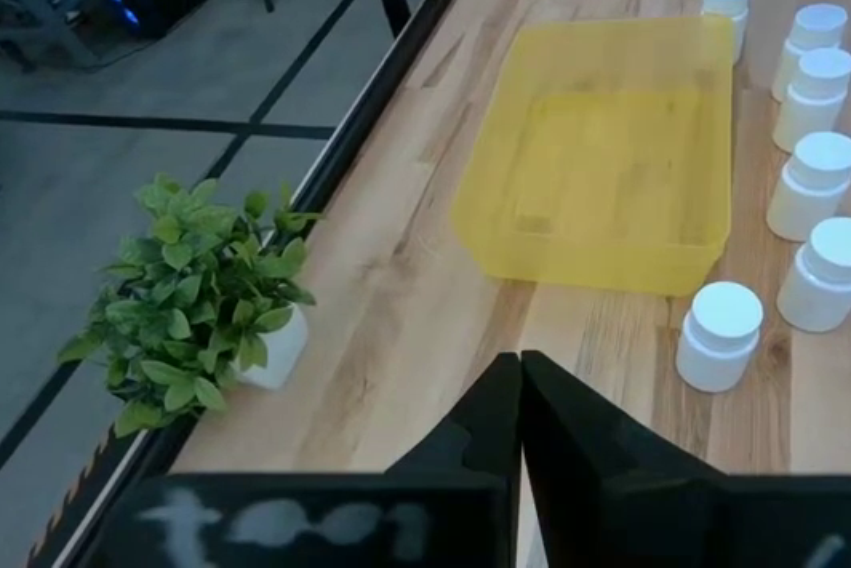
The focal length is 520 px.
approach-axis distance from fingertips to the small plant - 7.9 inches
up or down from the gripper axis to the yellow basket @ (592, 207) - down
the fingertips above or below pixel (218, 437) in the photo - above
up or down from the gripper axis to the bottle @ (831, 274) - down
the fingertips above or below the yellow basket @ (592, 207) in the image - below
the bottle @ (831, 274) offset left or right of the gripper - right by 7.4 inches
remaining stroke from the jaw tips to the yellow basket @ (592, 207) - 13.0 inches
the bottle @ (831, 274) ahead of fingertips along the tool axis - 7.0 inches
